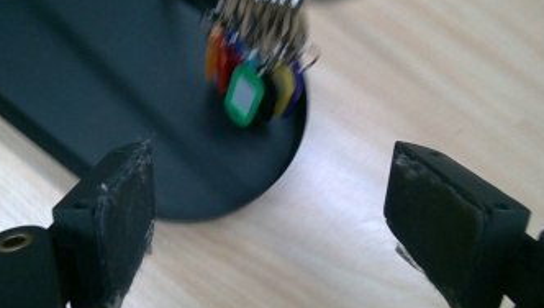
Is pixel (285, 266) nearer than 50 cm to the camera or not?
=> Yes.
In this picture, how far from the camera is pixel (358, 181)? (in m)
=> 0.248
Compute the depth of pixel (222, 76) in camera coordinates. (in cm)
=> 22.0
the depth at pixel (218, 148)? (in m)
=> 0.235
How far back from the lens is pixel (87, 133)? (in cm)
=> 22.2
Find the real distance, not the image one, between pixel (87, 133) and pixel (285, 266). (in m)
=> 0.153
